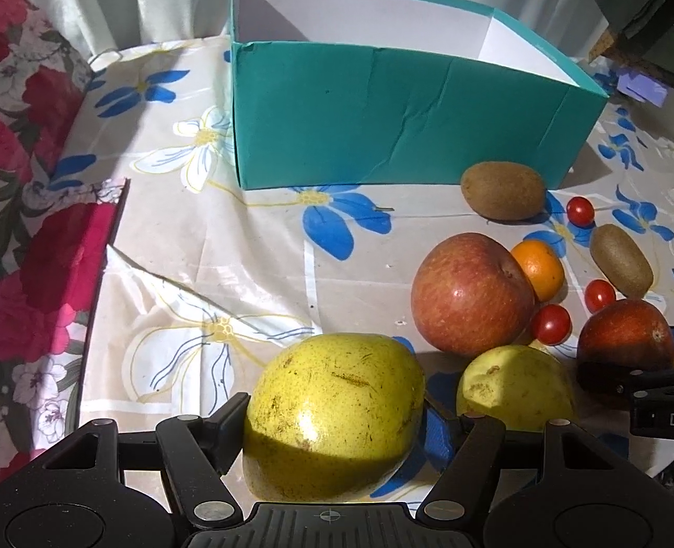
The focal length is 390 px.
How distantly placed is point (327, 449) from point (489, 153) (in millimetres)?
254

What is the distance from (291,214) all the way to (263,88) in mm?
86

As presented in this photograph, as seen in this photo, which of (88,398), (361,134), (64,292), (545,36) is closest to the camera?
(88,398)

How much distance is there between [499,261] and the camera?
19.0 centimetres

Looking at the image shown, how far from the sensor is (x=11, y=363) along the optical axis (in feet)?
0.543

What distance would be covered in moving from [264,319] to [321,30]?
0.321 metres

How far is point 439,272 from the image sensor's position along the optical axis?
182mm

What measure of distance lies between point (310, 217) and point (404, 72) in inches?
4.39

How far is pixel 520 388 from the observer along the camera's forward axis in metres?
0.149

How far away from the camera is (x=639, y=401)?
0.416ft

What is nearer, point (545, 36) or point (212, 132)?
point (212, 132)

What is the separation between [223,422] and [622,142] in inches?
23.00

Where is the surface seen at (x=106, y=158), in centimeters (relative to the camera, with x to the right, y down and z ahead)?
(-18.9, -10.0, 27.4)

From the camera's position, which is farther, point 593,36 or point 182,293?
point 593,36

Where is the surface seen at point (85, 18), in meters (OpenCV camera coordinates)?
(-0.308, -0.330, 0.334)

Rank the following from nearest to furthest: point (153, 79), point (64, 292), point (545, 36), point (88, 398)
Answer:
point (88, 398) → point (64, 292) → point (153, 79) → point (545, 36)

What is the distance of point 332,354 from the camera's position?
11.2cm

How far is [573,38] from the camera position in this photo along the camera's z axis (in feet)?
1.857

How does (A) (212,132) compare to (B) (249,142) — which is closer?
(B) (249,142)

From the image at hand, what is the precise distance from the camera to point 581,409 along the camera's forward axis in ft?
0.643

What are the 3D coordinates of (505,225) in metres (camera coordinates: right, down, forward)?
(0.129, -0.039, 0.280)

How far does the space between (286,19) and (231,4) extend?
0.131 meters

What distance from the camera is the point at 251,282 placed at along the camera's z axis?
219mm
